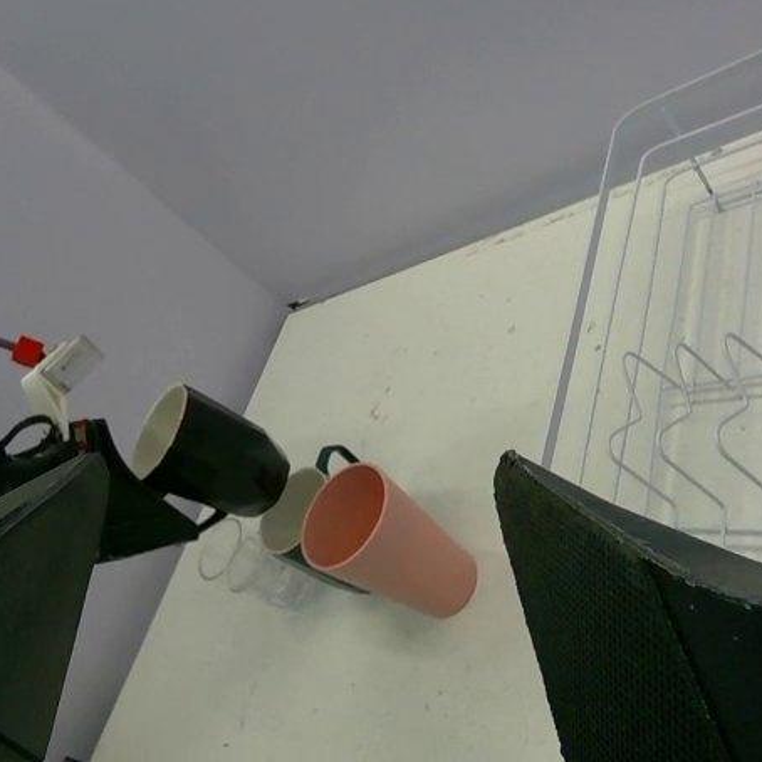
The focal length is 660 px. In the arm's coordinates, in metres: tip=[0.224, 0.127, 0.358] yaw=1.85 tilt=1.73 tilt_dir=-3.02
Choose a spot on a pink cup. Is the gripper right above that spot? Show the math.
Pink cup: pixel (383, 564)
Where the gripper would land: right of the image
Gap right in the image: about -0.162 m
Gap up in the image: about 0.178 m
Image right, in the arm's axes = (cos(yaw), sin(yaw)) = (cos(1.85), sin(1.85)) = (-0.276, 0.961)
Image up, in the arm's axes = (-sin(yaw), cos(yaw)) = (-0.961, -0.276)
Move = gap right * image right + gap up * image up = -0.162 * (-0.276, 0.961) + 0.178 * (-0.961, -0.276) = (-0.126, -0.205) m
Goal = tip + move = (0.224, 0.127) + (-0.126, -0.205) = (0.098, -0.078) m
Length of the move = sqrt((-0.126)^2 + (-0.205)^2) = 0.241 m
Lined up (within 0.02 m)? 0.241 >= 0.02, so no
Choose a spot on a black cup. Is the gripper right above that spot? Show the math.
Black cup: pixel (200, 452)
Where the gripper would land: right of the image
Gap right in the image: about -0.223 m
Gap up in the image: about 0.244 m
Image right, in the arm's axes = (cos(yaw), sin(yaw)) = (cos(1.85), sin(1.85)) = (-0.276, 0.961)
Image up, in the arm's axes = (-sin(yaw), cos(yaw)) = (-0.961, -0.276)
Move = gap right * image right + gap up * image up = -0.223 * (-0.276, 0.961) + 0.244 * (-0.961, -0.276) = (-0.173, -0.282) m
Goal = tip + move = (0.224, 0.127) + (-0.173, -0.282) = (0.051, -0.155) m
Length of the move = sqrt((-0.173)^2 + (-0.282)^2) = 0.331 m
Lined up (within 0.02 m)? 0.331 >= 0.02, so no
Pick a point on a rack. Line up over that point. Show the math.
Rack: pixel (688, 418)
Where the gripper would land: right of the image
Gap right in the image: about 0.047 m, ignoring height (the point only appears left of the landing spot because of the viewpoint)
Gap up in the image: about 0.244 m
Image right, in the arm's axes = (cos(yaw), sin(yaw)) = (cos(1.85), sin(1.85)) = (-0.276, 0.961)
Image up, in the arm's axes = (-sin(yaw), cos(yaw)) = (-0.961, -0.276)
Move = gap right * image right + gap up * image up = 0.047 * (-0.276, 0.961) + 0.244 * (-0.961, -0.276) = (-0.247, -0.022) m
Goal = tip + move = (0.224, 0.127) + (-0.247, -0.022) = (-0.023, 0.105) m
Length of the move = sqrt((-0.247)^2 + (-0.022)^2) = 0.248 m
Lined up already (within 0.02 m)? 0.248 >= 0.02, so no
